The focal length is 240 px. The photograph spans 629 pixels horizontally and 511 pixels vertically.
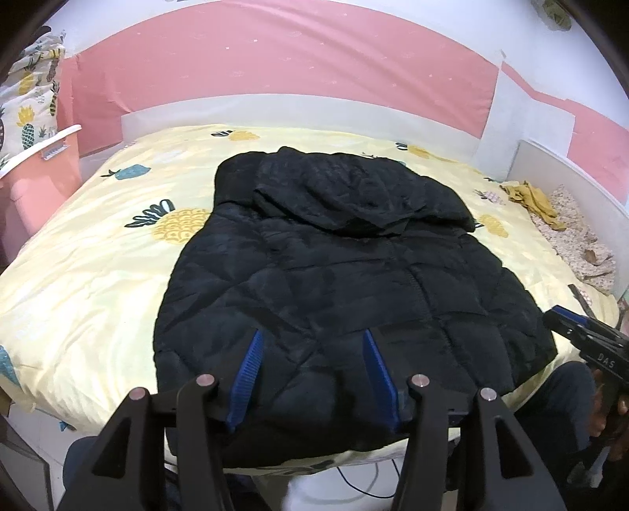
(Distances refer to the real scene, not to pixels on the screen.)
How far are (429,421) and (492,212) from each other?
86.1 centimetres

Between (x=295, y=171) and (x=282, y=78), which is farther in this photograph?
(x=282, y=78)

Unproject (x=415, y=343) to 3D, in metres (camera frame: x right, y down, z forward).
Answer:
(0.086, 0.060, 0.180)

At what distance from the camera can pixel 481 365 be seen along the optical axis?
0.16m

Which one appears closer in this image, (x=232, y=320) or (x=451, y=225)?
(x=232, y=320)

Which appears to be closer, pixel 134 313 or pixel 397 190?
pixel 134 313

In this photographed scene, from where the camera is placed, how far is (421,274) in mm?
254

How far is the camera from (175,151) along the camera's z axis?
591mm

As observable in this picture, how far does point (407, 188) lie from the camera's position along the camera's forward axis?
361 millimetres

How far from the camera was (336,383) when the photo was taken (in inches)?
6.29

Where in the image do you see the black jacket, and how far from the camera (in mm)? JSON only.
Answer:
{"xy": [334, 275], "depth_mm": 243}

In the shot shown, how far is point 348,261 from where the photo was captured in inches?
10.23

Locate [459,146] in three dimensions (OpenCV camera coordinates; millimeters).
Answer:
(734, -613, 916)

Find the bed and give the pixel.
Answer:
[79,252]

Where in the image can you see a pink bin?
(43,165)

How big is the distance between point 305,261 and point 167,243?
7.66 inches

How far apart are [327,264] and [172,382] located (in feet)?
0.61

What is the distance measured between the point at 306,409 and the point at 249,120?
980 mm

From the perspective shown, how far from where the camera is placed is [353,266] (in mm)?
254

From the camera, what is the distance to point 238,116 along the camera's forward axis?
2.564 ft
